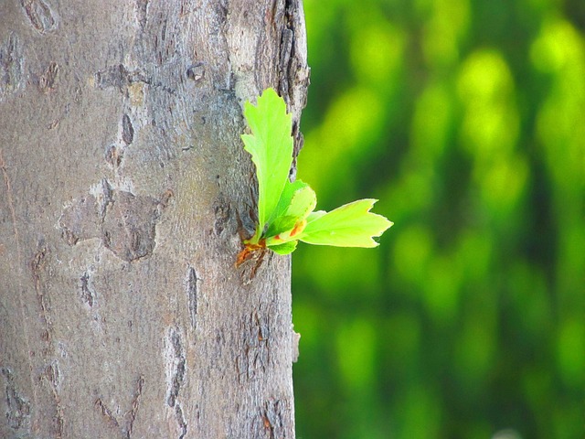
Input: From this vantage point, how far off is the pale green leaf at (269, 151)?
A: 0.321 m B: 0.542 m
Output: A
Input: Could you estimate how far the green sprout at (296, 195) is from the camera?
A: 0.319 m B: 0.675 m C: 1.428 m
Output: A
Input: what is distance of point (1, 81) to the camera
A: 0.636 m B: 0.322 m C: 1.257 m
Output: B
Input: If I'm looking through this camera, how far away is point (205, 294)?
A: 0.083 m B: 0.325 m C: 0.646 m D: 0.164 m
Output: B
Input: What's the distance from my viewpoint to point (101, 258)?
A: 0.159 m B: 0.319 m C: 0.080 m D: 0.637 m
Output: B
